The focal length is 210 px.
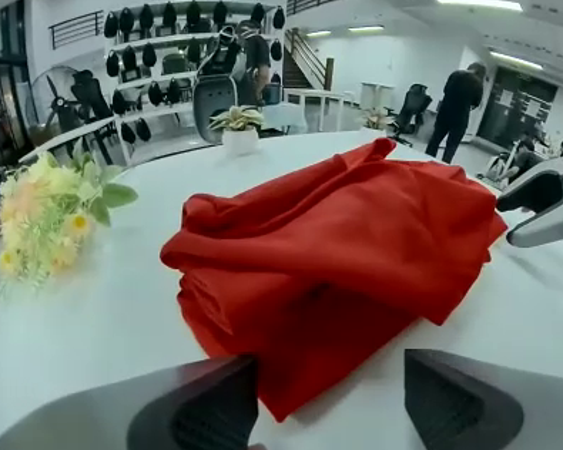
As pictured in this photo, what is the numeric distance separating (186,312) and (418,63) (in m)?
6.351

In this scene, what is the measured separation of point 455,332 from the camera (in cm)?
10.9

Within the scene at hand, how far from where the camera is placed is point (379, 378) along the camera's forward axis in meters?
0.097

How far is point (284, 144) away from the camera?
1.466 feet

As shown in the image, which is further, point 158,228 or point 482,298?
point 158,228

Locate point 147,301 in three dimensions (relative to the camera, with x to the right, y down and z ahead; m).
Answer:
(-0.106, 0.056, 0.156)

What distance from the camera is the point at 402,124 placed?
9.813 feet

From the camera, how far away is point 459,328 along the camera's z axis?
110 mm

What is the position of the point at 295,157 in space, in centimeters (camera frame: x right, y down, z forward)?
(2.3, -12.3, 38.6)

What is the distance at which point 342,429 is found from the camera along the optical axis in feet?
0.263

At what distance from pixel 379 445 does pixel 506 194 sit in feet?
1.002

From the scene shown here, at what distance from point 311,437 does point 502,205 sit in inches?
12.69

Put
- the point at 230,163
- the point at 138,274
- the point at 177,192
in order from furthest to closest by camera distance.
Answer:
the point at 230,163 > the point at 177,192 > the point at 138,274

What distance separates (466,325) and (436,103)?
5.852m

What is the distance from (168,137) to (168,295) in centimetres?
348.3

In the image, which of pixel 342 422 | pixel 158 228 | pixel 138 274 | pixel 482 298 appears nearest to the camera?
pixel 342 422

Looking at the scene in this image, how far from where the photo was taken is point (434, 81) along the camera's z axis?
3749mm

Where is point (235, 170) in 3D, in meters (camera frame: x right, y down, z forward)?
(-0.071, -0.084, 0.339)

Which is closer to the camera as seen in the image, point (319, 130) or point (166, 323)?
point (166, 323)

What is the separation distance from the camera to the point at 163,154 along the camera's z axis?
8.618ft

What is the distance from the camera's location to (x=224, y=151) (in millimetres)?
407

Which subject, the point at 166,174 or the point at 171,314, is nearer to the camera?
the point at 171,314

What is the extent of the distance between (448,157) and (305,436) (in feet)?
9.708
